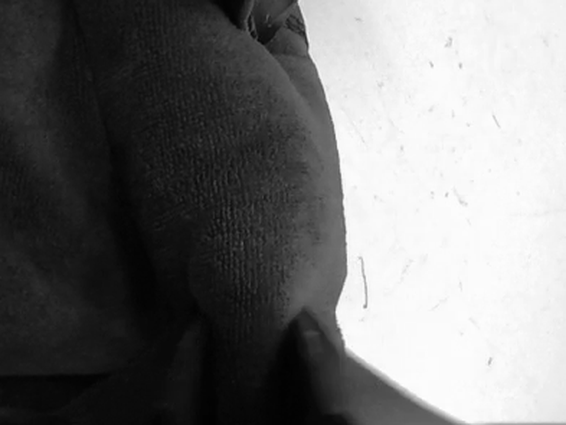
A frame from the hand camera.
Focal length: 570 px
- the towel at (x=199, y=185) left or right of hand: Left.
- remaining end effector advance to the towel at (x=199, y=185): 11 mm.
